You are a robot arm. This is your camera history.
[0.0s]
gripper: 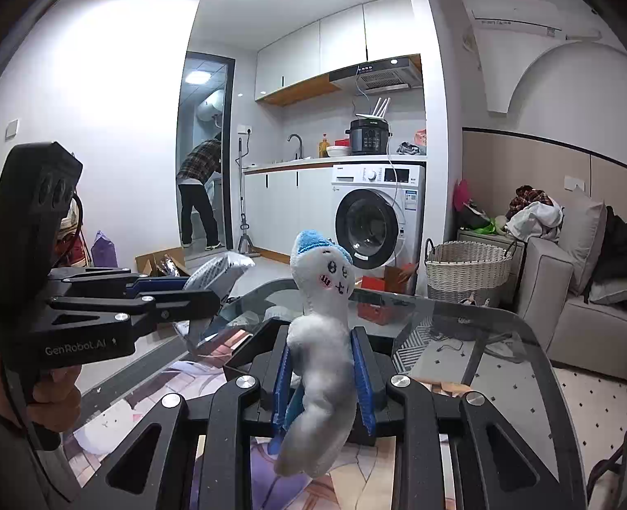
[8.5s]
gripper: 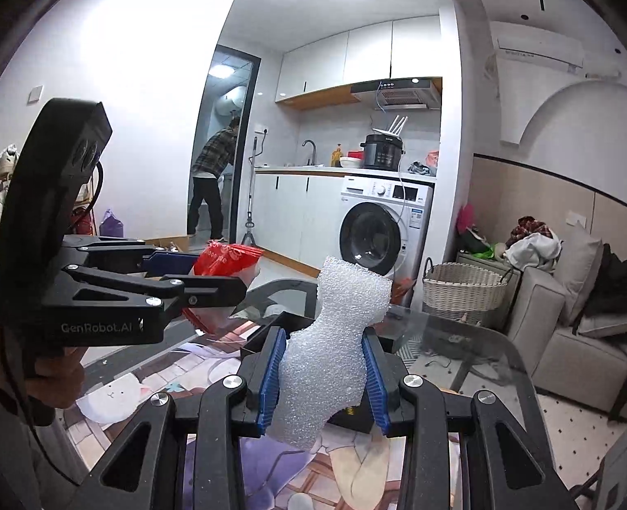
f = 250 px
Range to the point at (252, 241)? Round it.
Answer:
2.5 metres
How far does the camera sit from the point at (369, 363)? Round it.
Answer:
0.1 metres
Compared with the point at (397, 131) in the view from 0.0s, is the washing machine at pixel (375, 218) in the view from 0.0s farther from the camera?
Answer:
no
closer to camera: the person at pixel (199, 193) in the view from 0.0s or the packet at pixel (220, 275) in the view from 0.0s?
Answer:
the packet
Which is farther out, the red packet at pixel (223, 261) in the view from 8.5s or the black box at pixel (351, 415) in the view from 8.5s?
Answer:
the black box
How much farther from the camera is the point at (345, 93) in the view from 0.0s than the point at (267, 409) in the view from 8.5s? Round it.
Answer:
1.9 metres
